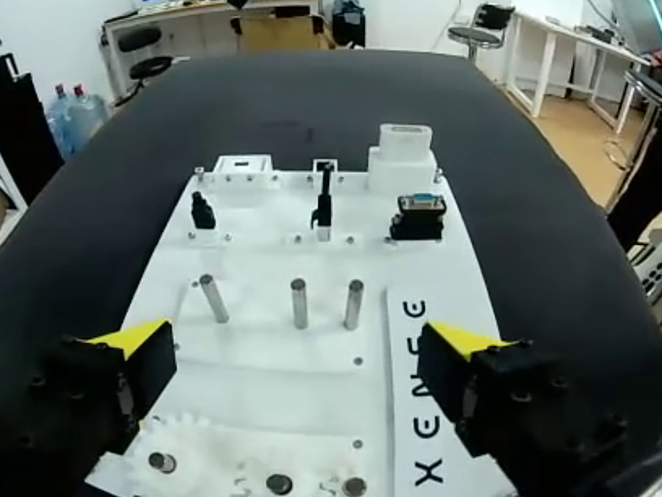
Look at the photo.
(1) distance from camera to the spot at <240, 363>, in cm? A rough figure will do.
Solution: Depth: 19 cm.
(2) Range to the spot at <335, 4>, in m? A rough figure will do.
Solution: 2.19 m.
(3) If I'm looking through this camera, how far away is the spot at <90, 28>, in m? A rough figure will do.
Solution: About 1.60 m.
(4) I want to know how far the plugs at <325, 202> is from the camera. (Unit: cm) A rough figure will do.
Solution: That's 24 cm.
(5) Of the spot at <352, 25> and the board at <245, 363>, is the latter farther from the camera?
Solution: No.
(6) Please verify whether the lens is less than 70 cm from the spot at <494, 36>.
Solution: No.
